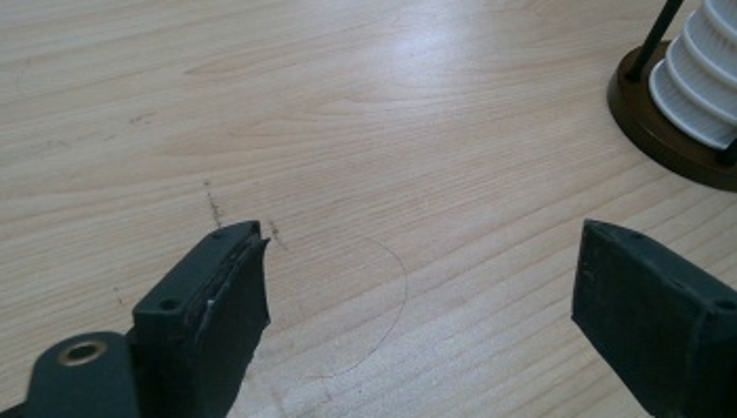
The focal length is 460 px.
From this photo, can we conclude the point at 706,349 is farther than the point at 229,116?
No

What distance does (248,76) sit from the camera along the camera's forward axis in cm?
24.9

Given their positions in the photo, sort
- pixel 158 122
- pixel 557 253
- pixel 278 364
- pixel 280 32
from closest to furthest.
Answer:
pixel 278 364 < pixel 557 253 < pixel 158 122 < pixel 280 32

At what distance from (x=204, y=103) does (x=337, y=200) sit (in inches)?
3.62

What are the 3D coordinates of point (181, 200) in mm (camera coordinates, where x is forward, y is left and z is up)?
(199, 81, 4)

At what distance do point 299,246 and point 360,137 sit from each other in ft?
0.223

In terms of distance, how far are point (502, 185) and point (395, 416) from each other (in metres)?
0.114

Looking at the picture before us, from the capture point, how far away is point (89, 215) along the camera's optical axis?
0.630ft

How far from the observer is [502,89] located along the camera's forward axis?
0.252m

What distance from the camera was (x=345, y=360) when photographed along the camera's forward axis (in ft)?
0.526

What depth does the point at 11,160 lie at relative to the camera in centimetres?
20.8

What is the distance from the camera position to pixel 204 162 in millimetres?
212

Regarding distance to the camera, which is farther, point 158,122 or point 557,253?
point 158,122

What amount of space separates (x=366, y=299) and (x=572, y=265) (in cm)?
8.7

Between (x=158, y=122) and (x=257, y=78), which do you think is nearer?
(x=158, y=122)

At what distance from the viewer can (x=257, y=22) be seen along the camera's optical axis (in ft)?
0.919

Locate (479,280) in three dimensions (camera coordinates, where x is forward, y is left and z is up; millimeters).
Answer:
(182, -45, -29)

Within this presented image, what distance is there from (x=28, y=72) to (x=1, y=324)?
14.9cm

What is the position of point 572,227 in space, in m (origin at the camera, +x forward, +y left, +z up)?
(0.198, -0.090, -0.008)

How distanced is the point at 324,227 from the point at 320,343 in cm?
5.0

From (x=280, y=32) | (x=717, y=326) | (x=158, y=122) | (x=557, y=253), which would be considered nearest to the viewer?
(x=717, y=326)

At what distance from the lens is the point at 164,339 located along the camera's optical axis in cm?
6.6

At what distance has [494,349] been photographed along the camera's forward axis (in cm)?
16.5
